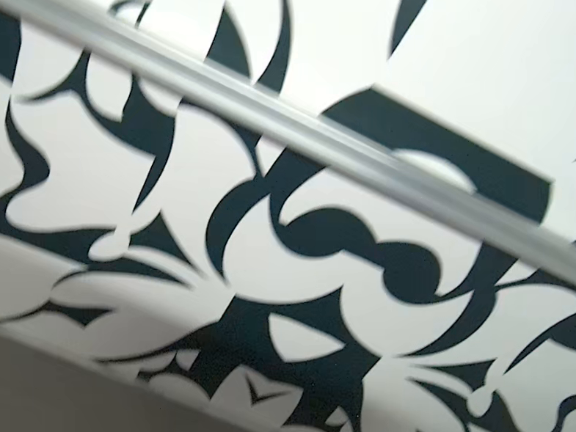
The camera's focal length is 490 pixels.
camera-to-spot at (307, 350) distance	28 in
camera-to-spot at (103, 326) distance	25 in
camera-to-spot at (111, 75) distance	19 in
